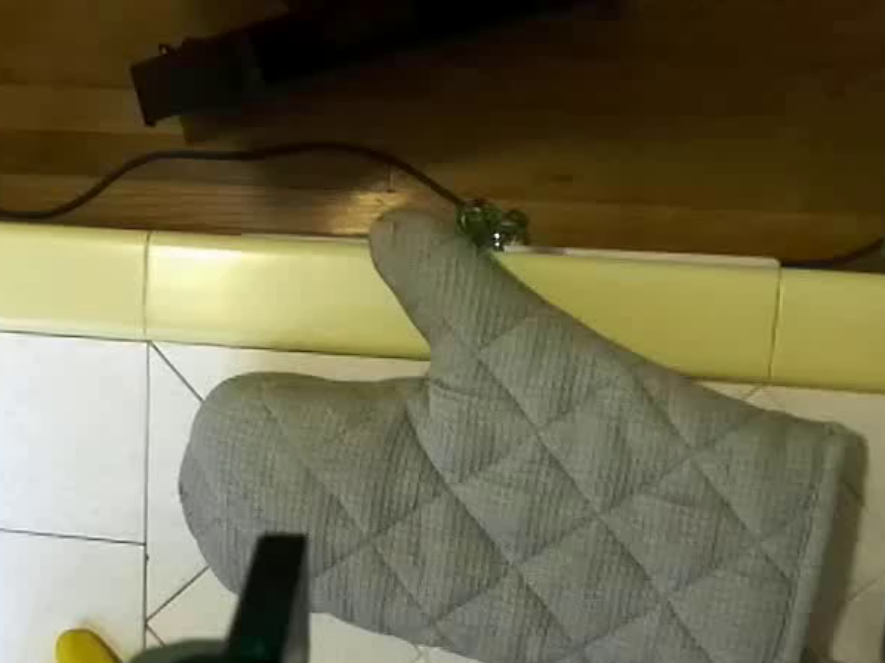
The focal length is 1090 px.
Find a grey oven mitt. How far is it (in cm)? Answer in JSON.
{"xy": [564, 512], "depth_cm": 49.9}
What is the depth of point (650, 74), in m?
1.29
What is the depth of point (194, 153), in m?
1.41
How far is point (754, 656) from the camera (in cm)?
49.0
